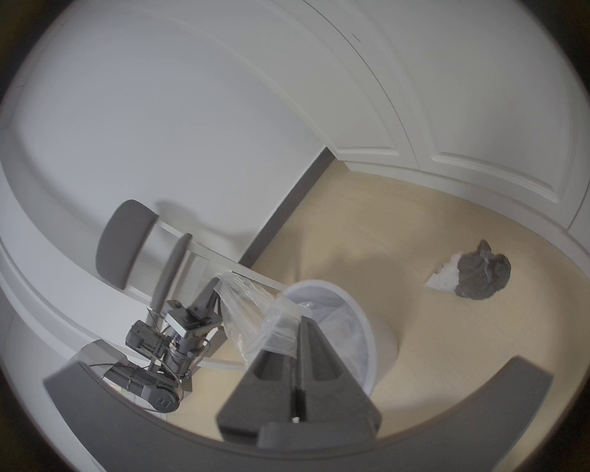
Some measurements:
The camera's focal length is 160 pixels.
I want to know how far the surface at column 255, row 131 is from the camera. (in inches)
Its depth is about 26.3 in.
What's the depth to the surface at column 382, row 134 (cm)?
About 33.8 cm from the camera.
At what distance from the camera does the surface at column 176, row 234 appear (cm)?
The camera is 62.4 cm from the surface at column 176, row 234.
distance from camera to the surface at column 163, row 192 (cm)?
The surface at column 163, row 192 sits about 62.3 cm away.
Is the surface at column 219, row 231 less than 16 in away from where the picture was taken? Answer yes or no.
no
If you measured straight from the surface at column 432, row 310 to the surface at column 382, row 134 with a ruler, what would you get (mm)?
My estimate is 447 mm.
